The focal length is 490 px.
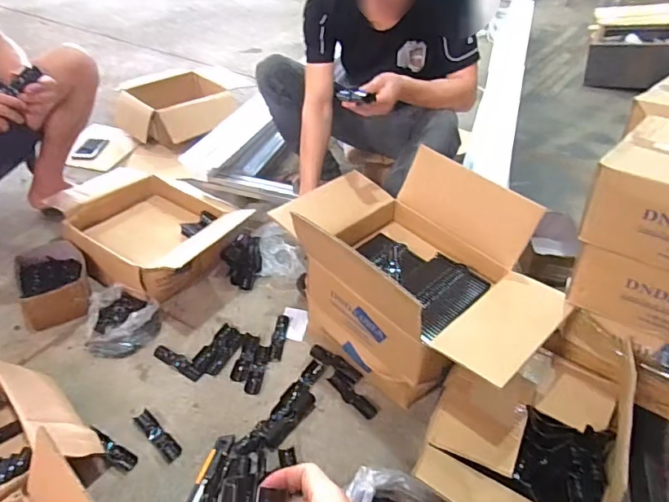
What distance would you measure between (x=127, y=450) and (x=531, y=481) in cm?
71.7

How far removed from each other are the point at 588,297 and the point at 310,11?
2.993 feet

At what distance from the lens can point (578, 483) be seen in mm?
781

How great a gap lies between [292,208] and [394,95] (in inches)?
12.66

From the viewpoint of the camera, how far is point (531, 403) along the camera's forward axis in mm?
890

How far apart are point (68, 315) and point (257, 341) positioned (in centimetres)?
45.0

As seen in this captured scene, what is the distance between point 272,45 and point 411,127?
63.53 inches

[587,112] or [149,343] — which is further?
[587,112]

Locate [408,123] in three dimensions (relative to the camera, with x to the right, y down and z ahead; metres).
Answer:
(0.190, -0.328, 1.263)

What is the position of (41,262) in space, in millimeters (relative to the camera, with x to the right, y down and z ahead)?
(-748, 28, 1255)

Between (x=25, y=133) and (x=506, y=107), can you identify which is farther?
(x=506, y=107)

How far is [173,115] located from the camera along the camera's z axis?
177.6cm

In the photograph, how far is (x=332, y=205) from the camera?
1.075m

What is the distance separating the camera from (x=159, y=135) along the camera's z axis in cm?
180.7

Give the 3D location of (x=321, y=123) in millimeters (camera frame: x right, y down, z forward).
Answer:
(-34, -339, 1305)

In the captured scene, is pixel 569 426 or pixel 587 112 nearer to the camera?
pixel 569 426

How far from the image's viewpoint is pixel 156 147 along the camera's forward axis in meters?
1.815

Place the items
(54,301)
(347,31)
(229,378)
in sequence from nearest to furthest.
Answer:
(229,378) < (54,301) < (347,31)

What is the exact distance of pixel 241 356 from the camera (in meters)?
1.100

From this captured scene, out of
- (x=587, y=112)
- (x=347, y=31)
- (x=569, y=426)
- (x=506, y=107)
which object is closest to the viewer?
(x=569, y=426)

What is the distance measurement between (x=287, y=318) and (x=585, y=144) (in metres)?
1.256

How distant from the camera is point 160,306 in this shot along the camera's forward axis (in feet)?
3.930

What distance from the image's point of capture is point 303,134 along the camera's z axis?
4.304 ft
